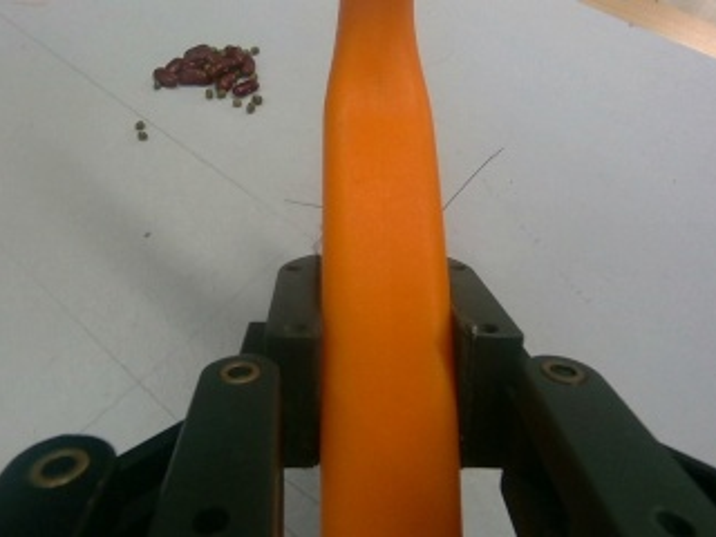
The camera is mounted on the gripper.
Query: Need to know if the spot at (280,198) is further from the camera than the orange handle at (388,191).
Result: yes
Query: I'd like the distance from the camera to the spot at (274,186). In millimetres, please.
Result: It's 232 millimetres away.
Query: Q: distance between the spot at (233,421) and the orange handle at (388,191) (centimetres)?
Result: Close to 5.3 centimetres.
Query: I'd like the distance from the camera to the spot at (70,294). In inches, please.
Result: Its depth is about 7.4 inches.
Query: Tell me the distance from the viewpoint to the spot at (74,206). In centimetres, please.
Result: Somewhere near 21.0 centimetres.
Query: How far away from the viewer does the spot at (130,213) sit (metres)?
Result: I'd say 0.212 metres.
